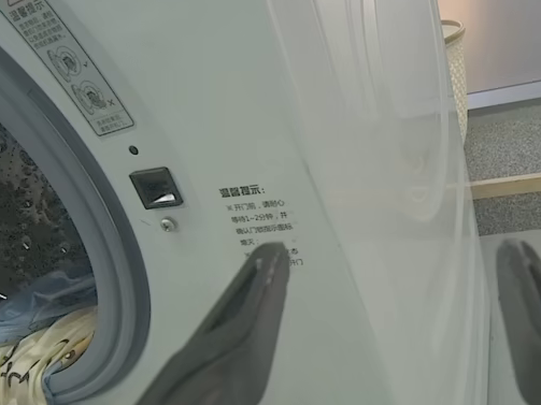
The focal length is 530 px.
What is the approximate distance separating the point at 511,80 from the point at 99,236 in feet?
3.395

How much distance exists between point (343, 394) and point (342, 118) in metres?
0.156

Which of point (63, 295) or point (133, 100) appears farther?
point (63, 295)

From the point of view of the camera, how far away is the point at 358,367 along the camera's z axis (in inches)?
11.20

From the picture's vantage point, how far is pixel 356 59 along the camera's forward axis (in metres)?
0.283

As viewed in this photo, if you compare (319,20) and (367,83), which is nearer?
(319,20)

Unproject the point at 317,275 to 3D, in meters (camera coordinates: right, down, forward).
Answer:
(0.023, 0.036, 0.259)

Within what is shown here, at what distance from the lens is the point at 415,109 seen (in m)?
0.403

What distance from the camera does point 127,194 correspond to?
0.301 metres

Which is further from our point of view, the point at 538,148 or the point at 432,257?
the point at 538,148

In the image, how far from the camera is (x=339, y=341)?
0.912 feet

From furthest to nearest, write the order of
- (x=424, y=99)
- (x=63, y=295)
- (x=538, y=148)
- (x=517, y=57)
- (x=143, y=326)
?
(x=517, y=57) → (x=538, y=148) → (x=63, y=295) → (x=424, y=99) → (x=143, y=326)

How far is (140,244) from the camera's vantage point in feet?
1.049

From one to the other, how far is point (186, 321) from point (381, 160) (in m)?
0.153

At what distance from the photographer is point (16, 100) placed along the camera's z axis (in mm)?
290

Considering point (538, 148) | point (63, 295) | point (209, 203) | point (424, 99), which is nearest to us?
point (209, 203)

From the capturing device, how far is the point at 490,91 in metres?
1.103

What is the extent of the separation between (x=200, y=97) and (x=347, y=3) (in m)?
0.104

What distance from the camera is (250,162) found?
0.780 ft

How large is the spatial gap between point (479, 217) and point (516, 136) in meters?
0.196

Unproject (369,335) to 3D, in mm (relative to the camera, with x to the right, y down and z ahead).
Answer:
(50, 69, 271)

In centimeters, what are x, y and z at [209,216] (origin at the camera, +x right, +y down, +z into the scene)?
(-2.8, 0.7, 26.3)

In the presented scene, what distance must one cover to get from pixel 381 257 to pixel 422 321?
97 millimetres
